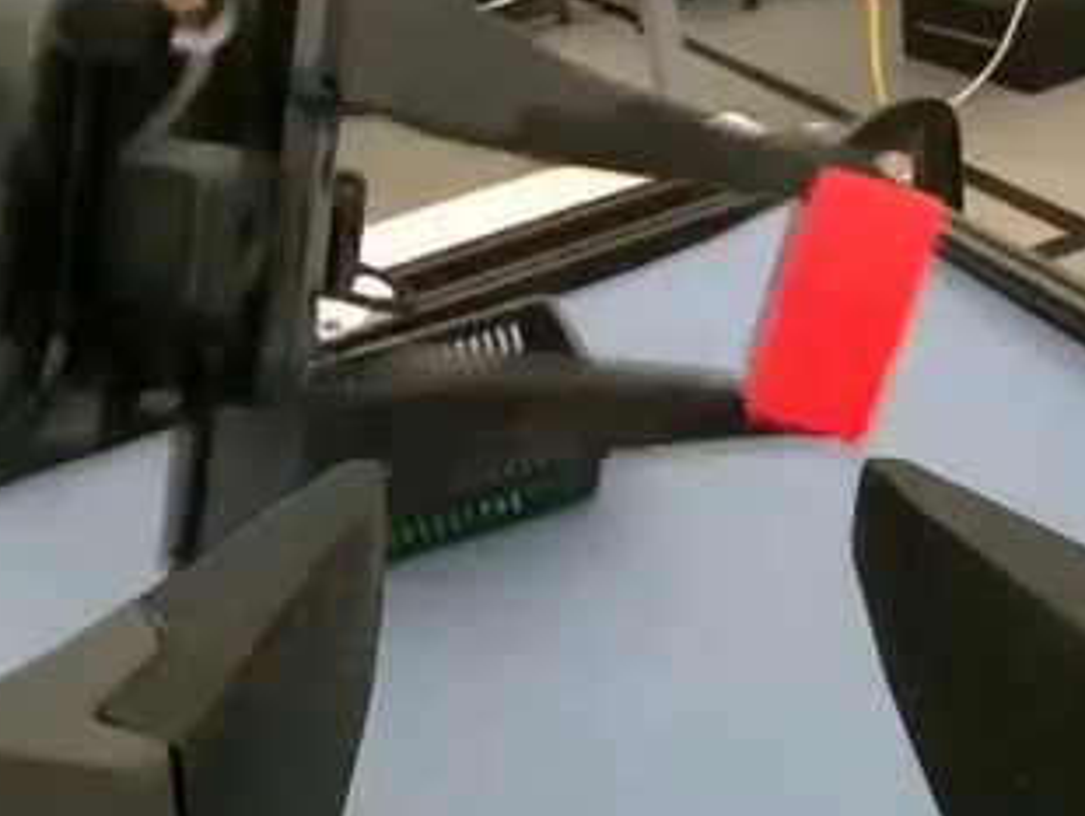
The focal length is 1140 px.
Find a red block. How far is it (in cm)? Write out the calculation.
Position in the image: (873, 222)
Edge pixels: (793, 430), (885, 184)
Size in pixels = sqrt((885 - 793)^2 + (430 - 184)^2) = 263 px
Actual size ≈ 3.4 cm
Depth = focal length * actual size / size in pixels = 1140 * 3.4 / 263 = 14.7 cm
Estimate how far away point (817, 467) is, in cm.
46.6
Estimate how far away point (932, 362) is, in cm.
51.2
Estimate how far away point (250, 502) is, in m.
0.151
